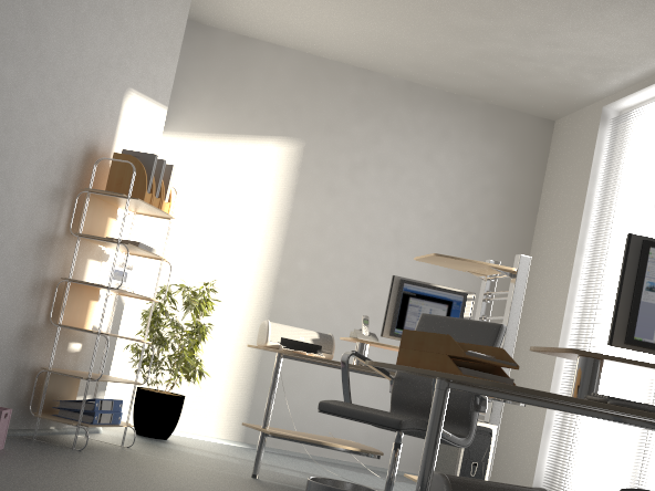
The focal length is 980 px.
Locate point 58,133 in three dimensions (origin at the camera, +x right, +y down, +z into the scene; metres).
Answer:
(-1.42, -0.59, 5.24)

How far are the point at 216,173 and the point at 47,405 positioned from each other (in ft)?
8.07

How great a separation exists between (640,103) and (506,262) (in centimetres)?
160

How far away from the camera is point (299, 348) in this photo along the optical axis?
575 centimetres

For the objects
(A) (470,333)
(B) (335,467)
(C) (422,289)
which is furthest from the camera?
(B) (335,467)

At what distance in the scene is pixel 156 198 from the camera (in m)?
5.66

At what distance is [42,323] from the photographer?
5.37 metres

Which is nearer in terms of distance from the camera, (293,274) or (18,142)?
(18,142)

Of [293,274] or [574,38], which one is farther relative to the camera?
[293,274]

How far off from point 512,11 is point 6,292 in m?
3.33

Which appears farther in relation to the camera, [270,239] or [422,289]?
[270,239]

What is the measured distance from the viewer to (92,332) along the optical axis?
518 cm

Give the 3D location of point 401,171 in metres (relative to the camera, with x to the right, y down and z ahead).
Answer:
(0.57, -0.56, 7.60)

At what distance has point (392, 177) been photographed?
7.58m

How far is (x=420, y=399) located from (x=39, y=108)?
7.92ft

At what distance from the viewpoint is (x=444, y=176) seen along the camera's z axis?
7.67 metres

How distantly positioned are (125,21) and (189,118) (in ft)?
5.17

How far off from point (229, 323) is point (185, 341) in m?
0.69

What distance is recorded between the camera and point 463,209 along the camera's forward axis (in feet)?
25.2

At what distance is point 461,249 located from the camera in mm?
7655

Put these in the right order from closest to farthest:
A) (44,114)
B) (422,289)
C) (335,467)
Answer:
(44,114) < (422,289) < (335,467)

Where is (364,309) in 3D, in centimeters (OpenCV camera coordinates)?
(28, 49, 745)

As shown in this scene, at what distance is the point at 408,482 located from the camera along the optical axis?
6947mm
